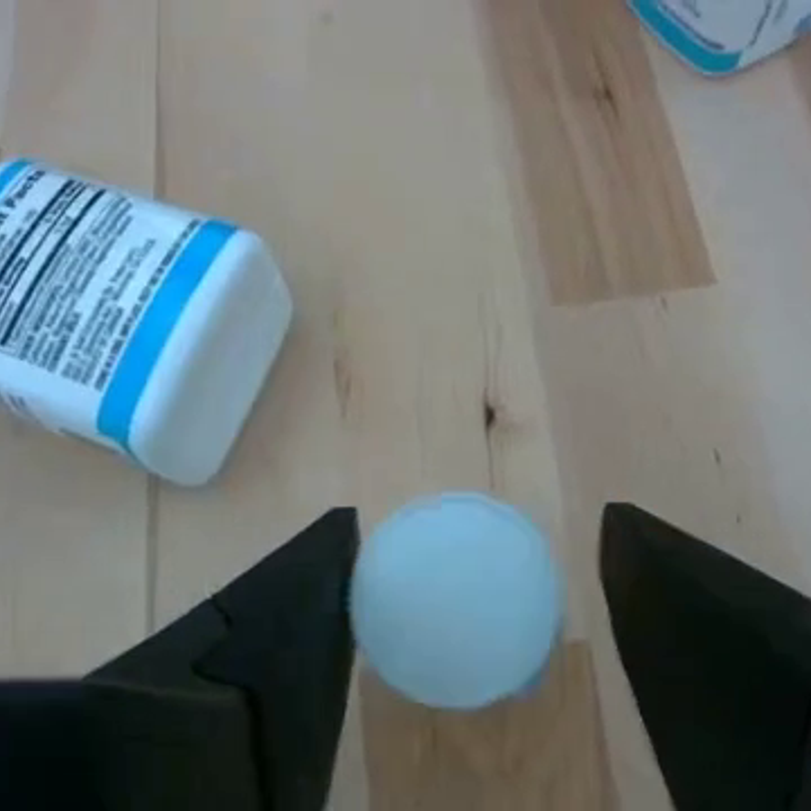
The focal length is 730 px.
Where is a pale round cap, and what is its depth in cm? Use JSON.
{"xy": [458, 577], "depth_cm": 8.9}
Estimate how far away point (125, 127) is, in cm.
19.9
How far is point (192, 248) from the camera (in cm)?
13.8
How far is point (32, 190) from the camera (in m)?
0.145
